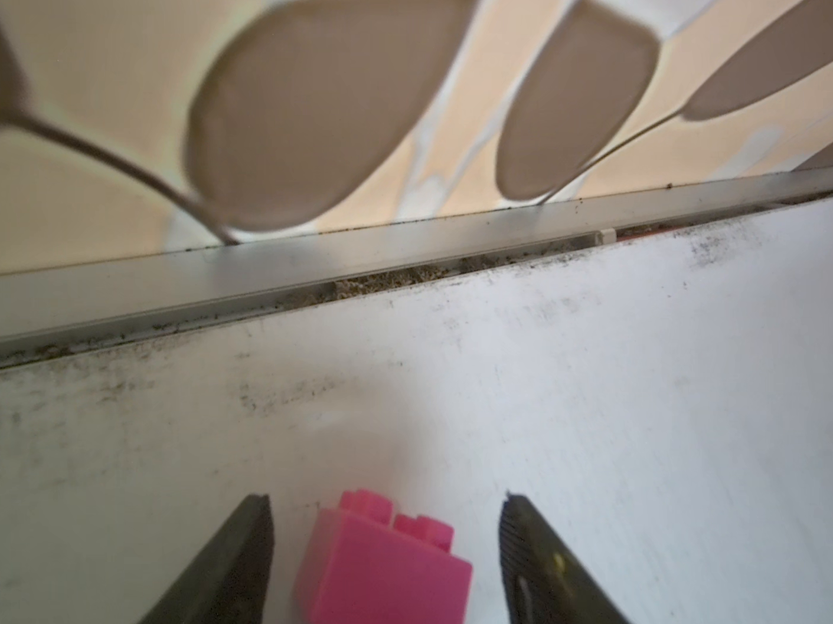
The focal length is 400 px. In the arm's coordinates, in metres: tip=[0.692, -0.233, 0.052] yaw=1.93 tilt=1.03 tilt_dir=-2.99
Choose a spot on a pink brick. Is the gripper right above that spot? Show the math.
Pink brick: pixel (392, 577)
Going straight down, the gripper lands at: (386, 515)
Offset right in the image ≈ -0.002 m
Offset up in the image ≈ -0.011 m
Image right, in the arm's axes = (cos(yaw), sin(yaw)) = (cos(1.93), sin(1.93)) = (-0.352, 0.936)
Image up, in the arm's axes = (-sin(yaw), cos(yaw)) = (-0.936, -0.352)
Move = offset right × image right + offset up × image up = -0.002 × (-0.352, 0.936) + (-0.011) × (-0.936, -0.352) = (0.011, 0.002) m
Goal = tip + move = (0.692, -0.233) + (0.011, 0.002) = (0.703, -0.231) m
Distance to move = √(0.011² + 0.002²) = 0.011 m
Lined up (within 0.02 m)? 0.011 < 0.02, so yes
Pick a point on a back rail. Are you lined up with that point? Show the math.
Back rail: pixel (251, 289)
Going straight down, the gripper lands at: (386, 515)
Offset right in the image ≈ -0.042 m
Offset up in the image ≈ 0.066 m
Image right, in the arm's axes = (cos(yaw), sin(yaw)) = (cos(1.93), sin(1.93)) = (-0.352, 0.936)
Image up, in the arm's axes = (-sin(yaw), cos(yaw)) = (-0.936, -0.352)
Move = offset right × image right + offset up × image up = -0.042 × (-0.352, 0.936) + 0.066 × (-0.936, -0.352) = (-0.047, -0.063) m
Goal = tip + move = (0.692, -0.233) + (-0.047, -0.063) = (0.645, -0.296) m
Distance to move = √((-0.047)² + (-0.063)²) = 0.079 m
Lined up (within 0.02 m)? 0.079 ≥ 0.02, so no
